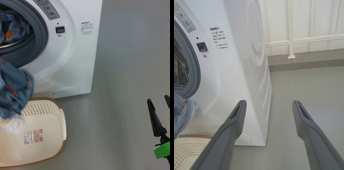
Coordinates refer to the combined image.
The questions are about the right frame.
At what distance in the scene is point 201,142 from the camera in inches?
19.68

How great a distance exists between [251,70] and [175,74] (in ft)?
1.65

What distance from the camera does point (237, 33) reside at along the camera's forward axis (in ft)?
0.91

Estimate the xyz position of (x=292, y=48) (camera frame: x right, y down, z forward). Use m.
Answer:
(0.309, -0.332, 1.052)

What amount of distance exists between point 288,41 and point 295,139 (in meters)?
0.81

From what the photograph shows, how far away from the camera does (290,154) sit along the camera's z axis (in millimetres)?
475

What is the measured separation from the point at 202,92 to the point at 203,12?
0.25m

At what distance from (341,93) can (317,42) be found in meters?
0.61

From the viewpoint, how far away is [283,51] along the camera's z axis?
1.15 meters

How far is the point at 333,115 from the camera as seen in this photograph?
22.50 inches

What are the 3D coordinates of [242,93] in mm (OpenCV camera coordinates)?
(-47, 26, 353)

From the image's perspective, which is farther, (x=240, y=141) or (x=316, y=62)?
(x=316, y=62)

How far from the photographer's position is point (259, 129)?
0.44m

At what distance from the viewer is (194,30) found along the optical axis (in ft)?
0.92

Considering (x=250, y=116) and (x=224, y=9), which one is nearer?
(x=224, y=9)

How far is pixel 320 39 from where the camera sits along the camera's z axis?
0.97m

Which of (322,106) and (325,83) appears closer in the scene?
(322,106)
